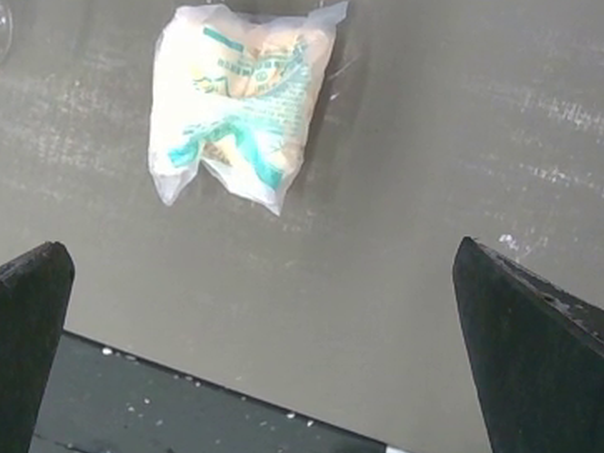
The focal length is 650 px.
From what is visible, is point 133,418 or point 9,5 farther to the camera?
point 133,418

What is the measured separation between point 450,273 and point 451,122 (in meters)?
0.070

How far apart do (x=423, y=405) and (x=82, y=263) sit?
0.612ft

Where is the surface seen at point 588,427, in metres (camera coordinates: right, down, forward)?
(0.039, 0.027, 0.092)

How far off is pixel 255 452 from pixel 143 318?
89 mm

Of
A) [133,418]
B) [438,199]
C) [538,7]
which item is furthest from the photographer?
[133,418]

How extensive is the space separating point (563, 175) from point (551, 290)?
19.2 centimetres

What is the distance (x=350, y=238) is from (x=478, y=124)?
0.079m

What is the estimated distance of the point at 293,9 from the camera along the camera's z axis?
11.53 inches

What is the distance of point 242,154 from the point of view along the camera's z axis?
28.1 cm

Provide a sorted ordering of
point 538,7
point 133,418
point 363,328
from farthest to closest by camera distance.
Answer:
point 133,418
point 363,328
point 538,7

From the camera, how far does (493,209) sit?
0.298m

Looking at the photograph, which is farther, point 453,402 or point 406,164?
point 453,402

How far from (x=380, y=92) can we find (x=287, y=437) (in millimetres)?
179

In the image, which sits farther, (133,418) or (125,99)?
(133,418)

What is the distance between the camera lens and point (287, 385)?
336 millimetres

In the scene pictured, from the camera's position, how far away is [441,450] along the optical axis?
32.9 centimetres

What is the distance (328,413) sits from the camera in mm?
335

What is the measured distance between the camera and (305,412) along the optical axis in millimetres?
337

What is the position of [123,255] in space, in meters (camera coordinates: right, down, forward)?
(-0.092, 0.015, 0.335)

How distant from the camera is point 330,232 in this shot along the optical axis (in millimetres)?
314

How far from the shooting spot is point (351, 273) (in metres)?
0.317

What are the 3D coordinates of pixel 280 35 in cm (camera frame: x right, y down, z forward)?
(-1.0, -8.5, 28.5)
